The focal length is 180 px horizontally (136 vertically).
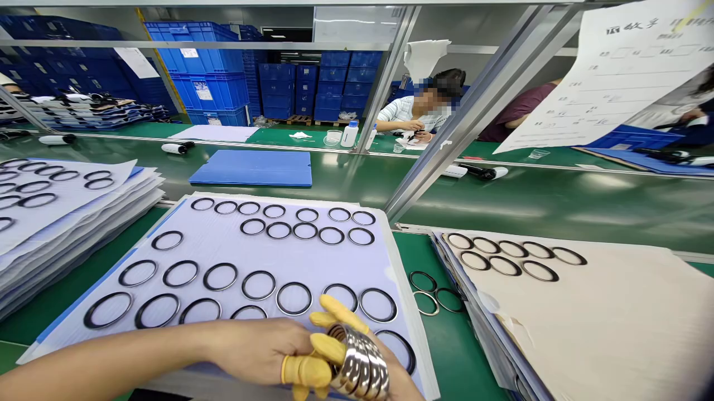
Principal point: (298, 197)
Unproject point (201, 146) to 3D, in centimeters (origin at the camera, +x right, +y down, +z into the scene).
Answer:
(-57.9, -40.0, 105.2)

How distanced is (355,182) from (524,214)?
73.2cm

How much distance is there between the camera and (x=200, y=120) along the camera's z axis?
150.2cm

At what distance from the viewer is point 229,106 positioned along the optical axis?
4.531 ft

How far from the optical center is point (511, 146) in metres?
0.230

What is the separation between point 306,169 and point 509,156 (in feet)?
4.495

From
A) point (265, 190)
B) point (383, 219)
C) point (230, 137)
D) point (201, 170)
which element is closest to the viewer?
point (383, 219)

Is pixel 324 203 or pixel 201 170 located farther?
pixel 201 170

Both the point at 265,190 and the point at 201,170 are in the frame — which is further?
the point at 265,190

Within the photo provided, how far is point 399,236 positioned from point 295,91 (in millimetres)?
4682

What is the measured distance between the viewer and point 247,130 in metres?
1.283

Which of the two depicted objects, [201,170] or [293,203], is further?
[201,170]

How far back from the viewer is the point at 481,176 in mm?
838

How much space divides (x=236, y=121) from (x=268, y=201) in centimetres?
140.0

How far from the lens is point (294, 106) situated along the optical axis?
4043 mm

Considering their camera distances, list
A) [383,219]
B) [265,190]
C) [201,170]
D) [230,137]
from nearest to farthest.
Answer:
[383,219] < [201,170] < [230,137] < [265,190]

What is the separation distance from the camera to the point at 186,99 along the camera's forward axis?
52.56 inches

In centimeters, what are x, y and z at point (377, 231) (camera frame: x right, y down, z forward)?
(17.6, 10.2, 39.0)

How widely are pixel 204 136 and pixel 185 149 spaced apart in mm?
304

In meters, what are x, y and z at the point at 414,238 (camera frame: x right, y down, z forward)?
(0.327, 0.156, 0.497)

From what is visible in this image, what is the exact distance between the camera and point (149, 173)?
1.724 feet

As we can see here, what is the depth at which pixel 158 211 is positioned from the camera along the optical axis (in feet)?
1.934

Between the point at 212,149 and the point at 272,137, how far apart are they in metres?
0.408
